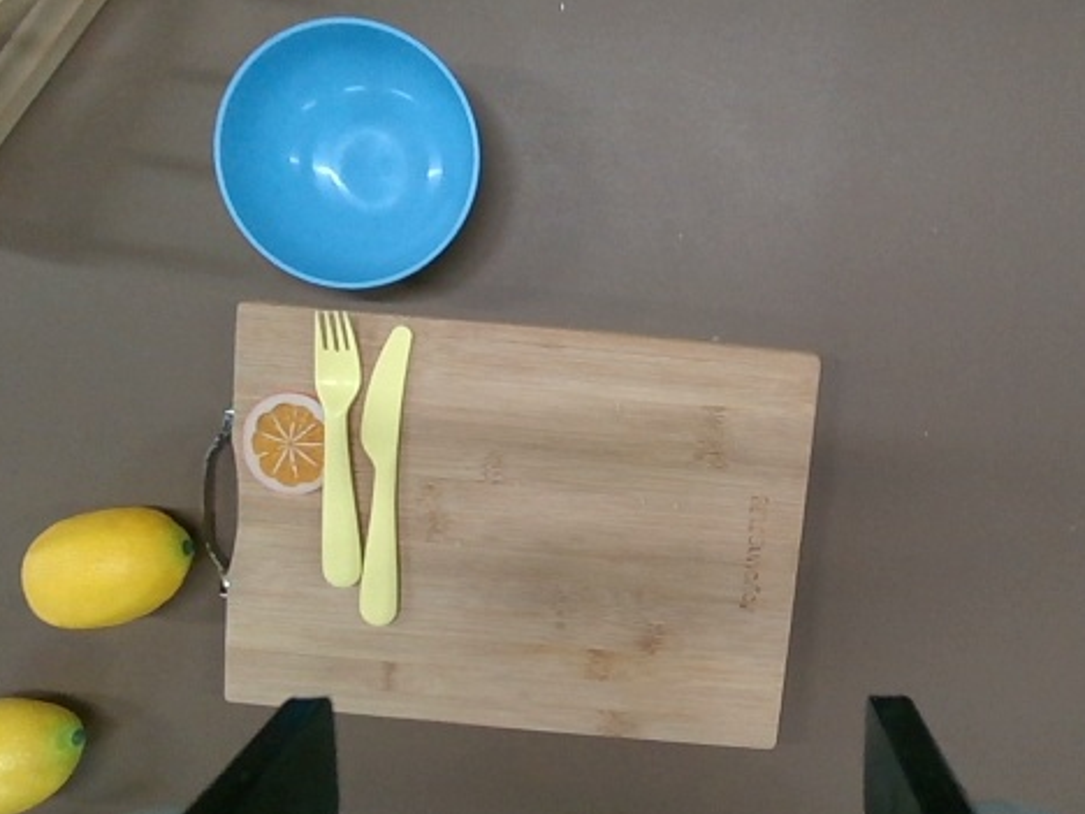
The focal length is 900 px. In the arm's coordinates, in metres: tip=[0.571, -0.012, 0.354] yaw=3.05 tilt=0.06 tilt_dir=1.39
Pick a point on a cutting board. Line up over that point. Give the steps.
Cutting board: at (601, 488)
Where the gripper would land: (644, 395)
Offset right in the image ≈ -0.025 m
Offset up in the image ≈ -0.053 m
Image right, in the arm's axes = (cos(yaw), sin(yaw)) = (cos(3.05), sin(3.05)) = (-0.996, 0.091)
Image up, in the arm's axes = (-sin(yaw), cos(yaw)) = (-0.091, -0.996)
Move = offset right · image right + offset up · image up = -0.025 · (-0.996, 0.091) + (-0.053) · (-0.091, -0.996) = (0.030, 0.051) m
New position = tip + move = (0.571, -0.012) + (0.030, 0.051) = (0.601, 0.039) m
Distance to move = √(0.030² + 0.051²) = 0.059 m
Lined up before the move (within 0.02 m)? 0.059 ≥ 0.02, so no
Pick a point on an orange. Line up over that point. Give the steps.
Orange: at (284, 425)
Where the gripper would land: (644, 395)
Offset right in the image ≈ -0.202 m
Offset up in the image ≈ -0.012 m
Image right, in the arm's axes = (cos(yaw), sin(yaw)) = (cos(3.05), sin(3.05)) = (-0.996, 0.091)
Image up, in the arm's axes = (-sin(yaw), cos(yaw)) = (-0.091, -0.996)
Move = offset right · image right + offset up · image up = -0.202 · (-0.996, 0.091) + (-0.012) · (-0.091, -0.996) = (0.202, -0.006) m
New position = tip + move = (0.571, -0.012) + (0.202, -0.006) = (0.773, -0.018) m
Distance to move = √(0.202² + (-0.006)²) = 0.202 m
Lined up before the move (within 0.02 m)? 0.202 ≥ 0.02, so no
